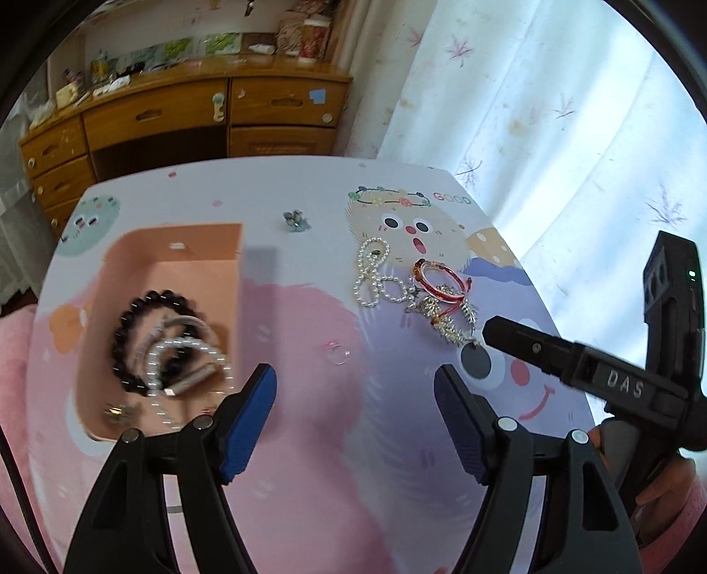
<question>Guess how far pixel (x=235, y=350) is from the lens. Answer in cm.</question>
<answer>15.9 cm</answer>
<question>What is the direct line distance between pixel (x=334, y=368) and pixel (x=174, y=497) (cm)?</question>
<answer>17.1 cm</answer>
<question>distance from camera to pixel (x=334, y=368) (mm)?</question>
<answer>216 mm</answer>
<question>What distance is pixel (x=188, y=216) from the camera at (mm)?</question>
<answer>263 mm</answer>
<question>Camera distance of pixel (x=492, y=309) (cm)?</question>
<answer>29.8 cm</answer>
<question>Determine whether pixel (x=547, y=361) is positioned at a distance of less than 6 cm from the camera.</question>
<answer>no</answer>
